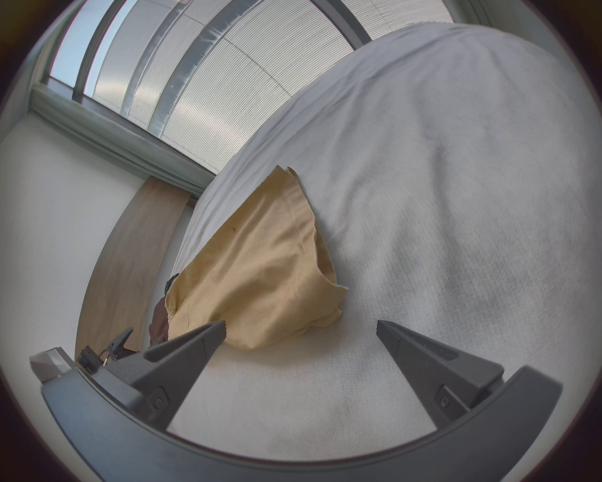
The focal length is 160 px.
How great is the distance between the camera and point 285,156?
0.323m

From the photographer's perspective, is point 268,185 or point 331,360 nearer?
point 331,360

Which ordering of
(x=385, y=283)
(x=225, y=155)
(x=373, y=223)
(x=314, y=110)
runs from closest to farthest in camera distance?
(x=385, y=283)
(x=373, y=223)
(x=314, y=110)
(x=225, y=155)

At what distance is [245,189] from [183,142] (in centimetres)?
105.4

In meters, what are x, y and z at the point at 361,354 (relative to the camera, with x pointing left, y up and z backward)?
(-0.043, -0.080, -0.097)

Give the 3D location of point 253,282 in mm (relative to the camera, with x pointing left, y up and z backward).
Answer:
(44, -38, -146)

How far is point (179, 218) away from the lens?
40.74 inches

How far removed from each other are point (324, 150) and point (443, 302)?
242mm

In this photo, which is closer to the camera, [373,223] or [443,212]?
[443,212]

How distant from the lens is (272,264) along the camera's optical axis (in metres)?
0.148

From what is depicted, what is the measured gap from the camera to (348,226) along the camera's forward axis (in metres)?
0.147

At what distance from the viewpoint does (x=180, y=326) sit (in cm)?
23.3

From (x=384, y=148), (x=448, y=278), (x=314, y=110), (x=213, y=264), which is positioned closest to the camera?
(x=448, y=278)

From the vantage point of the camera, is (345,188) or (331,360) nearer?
(331,360)

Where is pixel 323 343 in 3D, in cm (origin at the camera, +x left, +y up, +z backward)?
(-1.9, -8.3, -11.9)

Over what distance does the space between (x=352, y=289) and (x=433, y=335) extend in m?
0.066

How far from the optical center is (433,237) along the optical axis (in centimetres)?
9.2

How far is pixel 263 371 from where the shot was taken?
14.8 centimetres

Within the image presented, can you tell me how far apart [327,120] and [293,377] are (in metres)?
0.399

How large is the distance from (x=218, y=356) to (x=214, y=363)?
25 mm

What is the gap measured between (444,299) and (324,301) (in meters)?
0.077

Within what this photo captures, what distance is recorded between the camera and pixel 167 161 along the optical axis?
901 mm

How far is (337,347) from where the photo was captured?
11.0 centimetres
